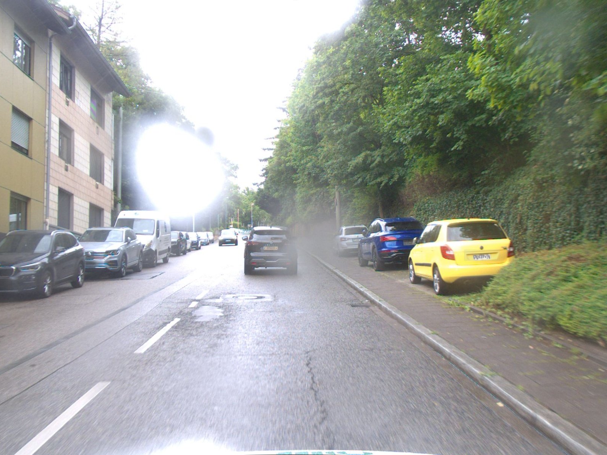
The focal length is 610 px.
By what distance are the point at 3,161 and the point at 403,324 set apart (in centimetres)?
1521

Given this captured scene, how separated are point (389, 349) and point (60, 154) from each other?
21131mm

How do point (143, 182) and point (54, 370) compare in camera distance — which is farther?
point (143, 182)

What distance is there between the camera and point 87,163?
28113 millimetres

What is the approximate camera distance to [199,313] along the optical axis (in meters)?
11.2

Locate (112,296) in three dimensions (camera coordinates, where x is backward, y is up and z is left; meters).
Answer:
(-14.59, -1.57, 4.59)

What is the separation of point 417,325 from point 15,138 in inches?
663

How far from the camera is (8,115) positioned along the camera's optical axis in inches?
783

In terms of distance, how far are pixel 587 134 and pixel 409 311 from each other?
13.7ft

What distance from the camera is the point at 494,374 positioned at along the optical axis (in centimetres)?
606

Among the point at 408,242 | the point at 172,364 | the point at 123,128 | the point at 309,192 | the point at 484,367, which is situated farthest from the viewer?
the point at 309,192

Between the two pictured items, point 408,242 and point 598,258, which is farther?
point 408,242

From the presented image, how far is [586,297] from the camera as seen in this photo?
289 inches

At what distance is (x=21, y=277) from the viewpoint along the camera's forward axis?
14.2 meters

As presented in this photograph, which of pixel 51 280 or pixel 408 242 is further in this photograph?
pixel 408 242

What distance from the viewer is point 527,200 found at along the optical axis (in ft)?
51.8

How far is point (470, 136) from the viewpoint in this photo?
18073 mm

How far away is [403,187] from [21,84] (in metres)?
18.5

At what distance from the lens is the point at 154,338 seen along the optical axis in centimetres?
847

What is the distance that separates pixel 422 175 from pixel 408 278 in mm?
9963

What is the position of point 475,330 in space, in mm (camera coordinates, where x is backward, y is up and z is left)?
(-8402, -1344, -2348)

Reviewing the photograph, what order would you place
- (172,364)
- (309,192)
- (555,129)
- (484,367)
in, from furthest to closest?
(309,192)
(555,129)
(172,364)
(484,367)

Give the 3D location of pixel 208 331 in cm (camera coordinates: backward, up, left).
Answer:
(-914, -148, 141)
